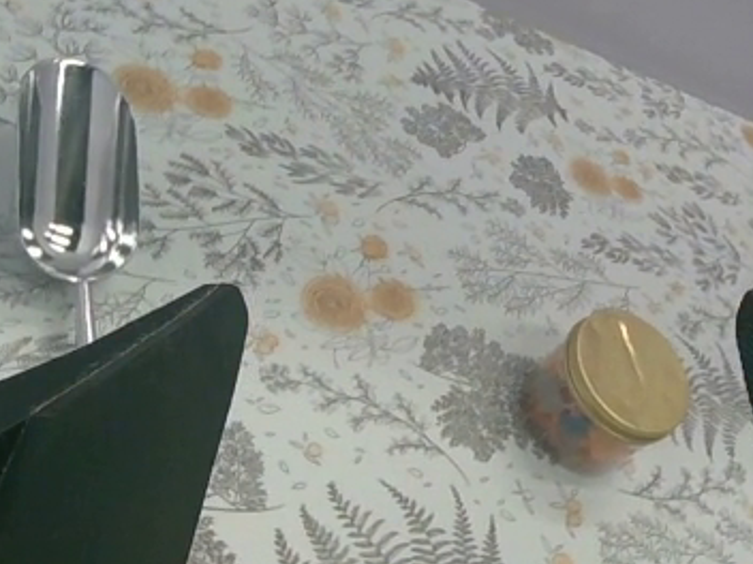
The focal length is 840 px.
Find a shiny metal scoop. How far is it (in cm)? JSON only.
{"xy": [78, 146], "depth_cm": 40.5}
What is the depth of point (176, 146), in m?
0.508
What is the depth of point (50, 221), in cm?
39.7
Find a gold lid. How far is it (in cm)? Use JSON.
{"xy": [625, 374], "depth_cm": 49.2}
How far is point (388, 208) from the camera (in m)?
0.569
